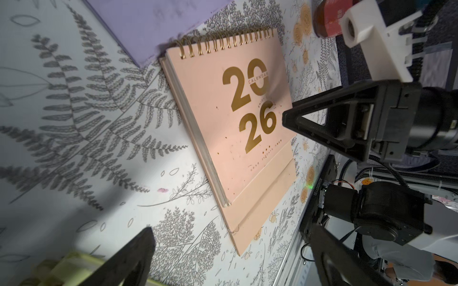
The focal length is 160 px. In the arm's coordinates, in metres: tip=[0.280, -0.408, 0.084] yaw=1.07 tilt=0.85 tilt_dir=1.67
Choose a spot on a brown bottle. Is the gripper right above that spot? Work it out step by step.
Brown bottle: at (331, 10)
Where the gripper would land: (181, 201)
Gap right in the image ≈ 0.244 m
Gap up in the image ≈ 0.251 m
Image right, in the arm's axes = (cos(yaw), sin(yaw)) = (cos(1.07), sin(1.07)) = (0.480, 0.877)
Image up, in the arm's axes = (-sin(yaw), cos(yaw)) = (-0.877, 0.480)
Move = gap right × image right + gap up × image up = 0.244 × (0.480, 0.877) + 0.251 × (-0.877, 0.480) = (-0.103, 0.334) m
Target = tip + move = (0.280, -0.408) + (-0.103, 0.334) = (0.177, -0.074) m
Distance to move = √((-0.103)² + 0.334²) = 0.350 m
Lined up (within 0.02 m)? 0.350 ≥ 0.02, so no
